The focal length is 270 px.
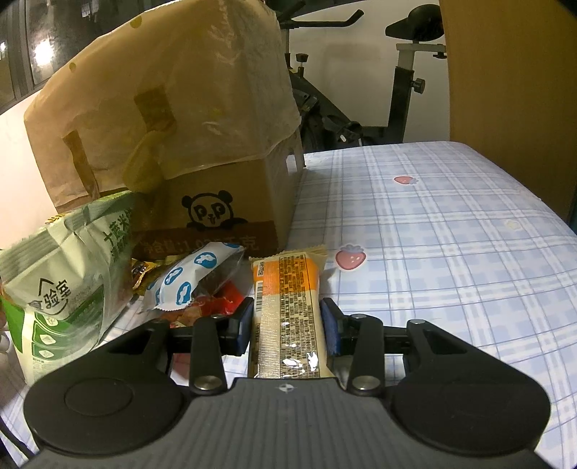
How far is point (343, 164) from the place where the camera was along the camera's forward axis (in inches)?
14.76

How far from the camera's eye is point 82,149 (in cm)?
18.7

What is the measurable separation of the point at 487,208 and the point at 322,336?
0.784 ft

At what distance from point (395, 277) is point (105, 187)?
262mm

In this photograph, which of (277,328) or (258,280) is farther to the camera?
(258,280)

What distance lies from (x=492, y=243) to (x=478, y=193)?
9.3cm

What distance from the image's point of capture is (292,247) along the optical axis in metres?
0.234

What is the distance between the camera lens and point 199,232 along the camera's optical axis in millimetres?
223

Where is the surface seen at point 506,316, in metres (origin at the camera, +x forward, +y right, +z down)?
(0.128, 0.145, 0.050)

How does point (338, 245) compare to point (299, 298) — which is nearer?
point (299, 298)

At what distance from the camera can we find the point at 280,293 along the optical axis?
0.418 ft

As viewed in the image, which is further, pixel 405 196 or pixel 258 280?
pixel 405 196

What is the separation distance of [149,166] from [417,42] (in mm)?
877

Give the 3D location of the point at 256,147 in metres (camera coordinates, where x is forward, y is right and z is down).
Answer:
(0.173, -0.019, -0.063)

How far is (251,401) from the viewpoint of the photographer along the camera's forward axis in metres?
0.051

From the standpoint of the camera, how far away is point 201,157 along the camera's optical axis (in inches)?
7.08

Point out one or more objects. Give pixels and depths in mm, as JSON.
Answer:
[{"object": "exercise bike", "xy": [400, 79], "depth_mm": 724}, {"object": "blue-and-white packet", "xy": [191, 278], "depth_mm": 163}, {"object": "green bag", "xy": [69, 274], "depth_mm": 127}, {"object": "blue checked tablecloth", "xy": [433, 253], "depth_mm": 192}]

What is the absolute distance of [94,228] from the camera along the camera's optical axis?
155mm
